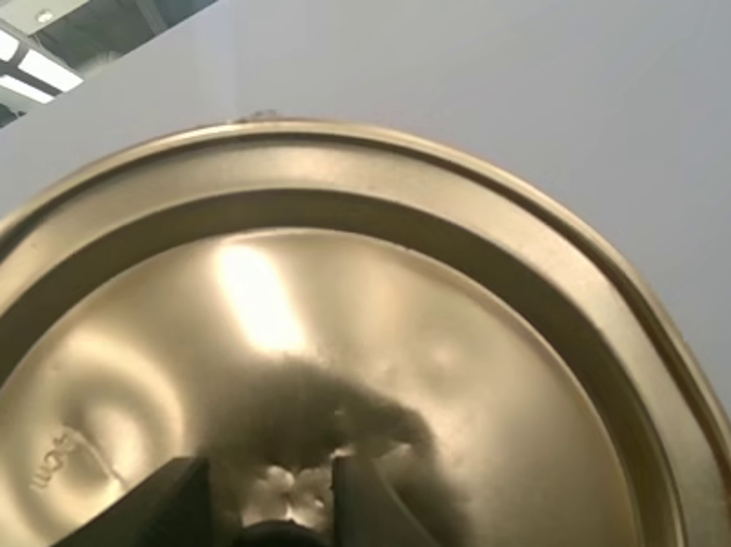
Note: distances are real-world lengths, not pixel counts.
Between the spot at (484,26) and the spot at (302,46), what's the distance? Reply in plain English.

I get 0.094 meters.

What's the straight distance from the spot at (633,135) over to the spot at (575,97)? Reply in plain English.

The distance is about 0.034 meters.

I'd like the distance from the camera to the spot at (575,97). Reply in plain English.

Depth: 0.359 meters.

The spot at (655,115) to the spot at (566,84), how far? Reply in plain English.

Around 0.046 meters, point to point.

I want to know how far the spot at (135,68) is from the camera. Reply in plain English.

I'd say 0.375 meters.

